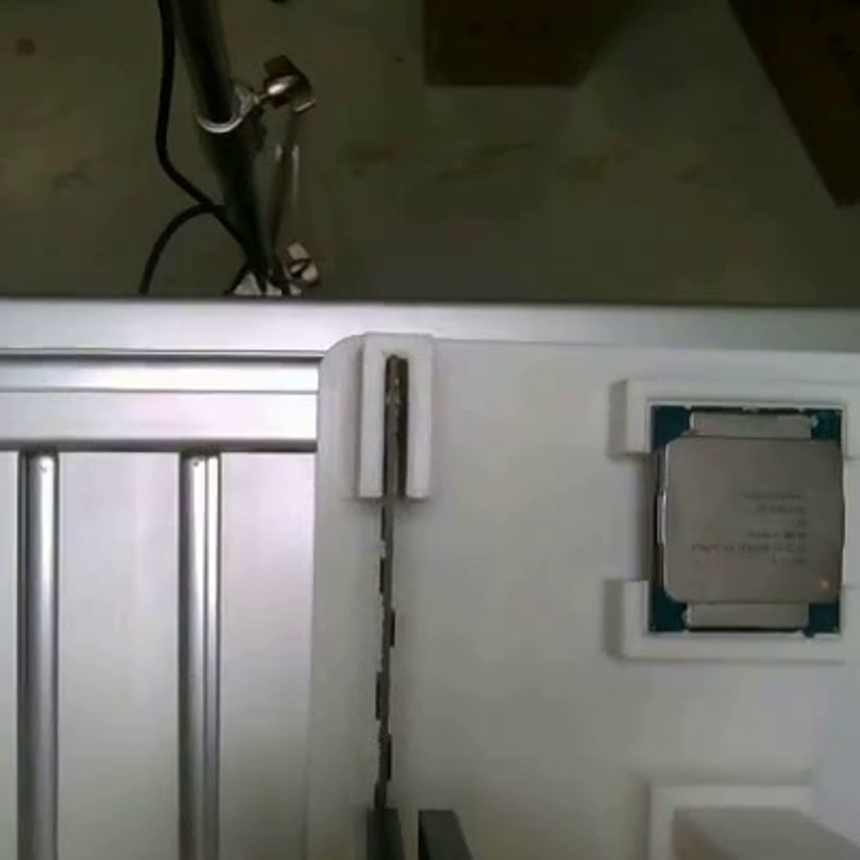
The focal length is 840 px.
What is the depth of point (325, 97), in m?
1.067
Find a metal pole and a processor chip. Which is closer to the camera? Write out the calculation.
Metal pole: at (201, 33), depth ≈ 31.1 cm
Processor chip: at (750, 479), depth ≈ 18.9 cm
Comparison: 18.9 < 31.1
Closer: processor chip
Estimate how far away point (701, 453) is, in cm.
19.0
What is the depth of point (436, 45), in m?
1.002
